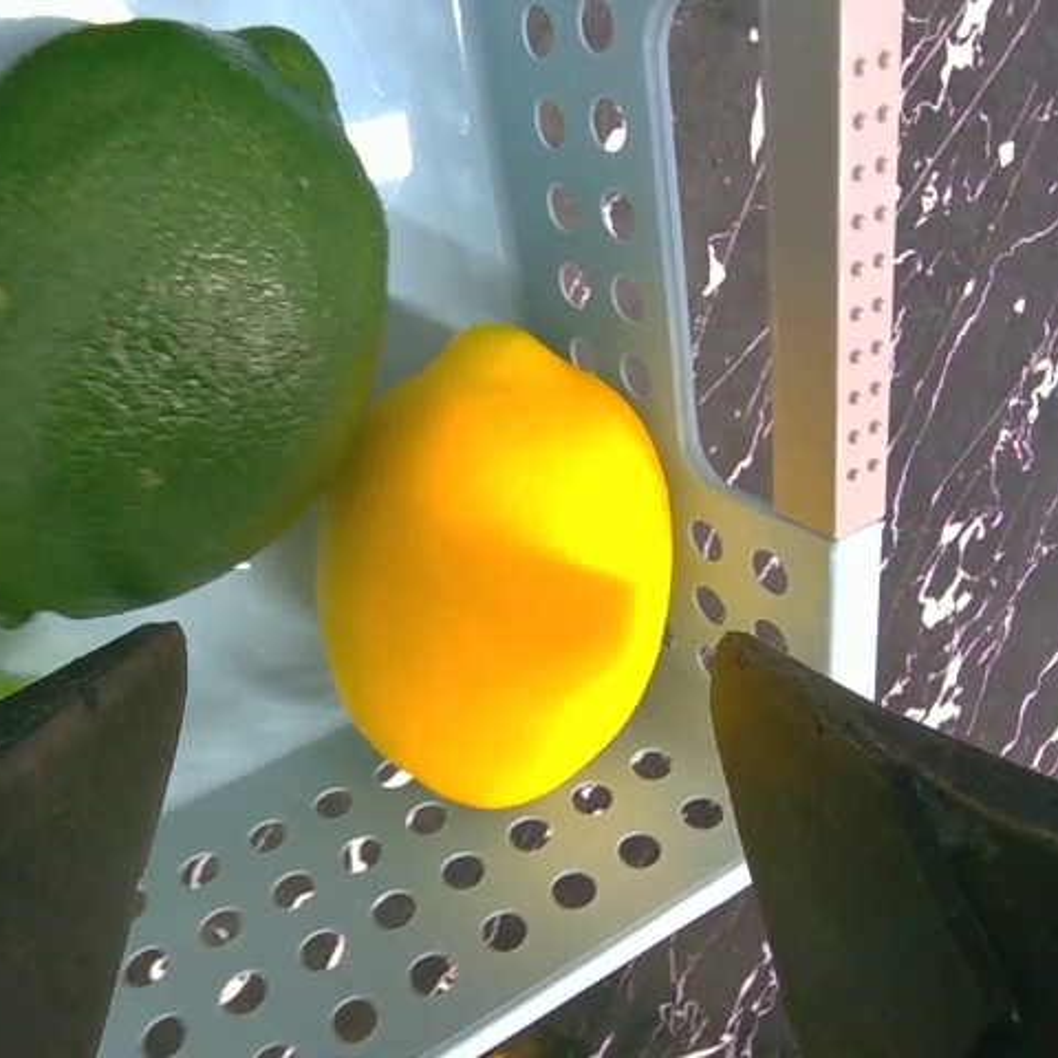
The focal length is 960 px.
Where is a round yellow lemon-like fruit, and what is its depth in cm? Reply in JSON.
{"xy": [499, 501], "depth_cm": 14.9}
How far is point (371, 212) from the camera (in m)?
0.135
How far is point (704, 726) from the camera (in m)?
0.196
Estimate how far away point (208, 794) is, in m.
0.208
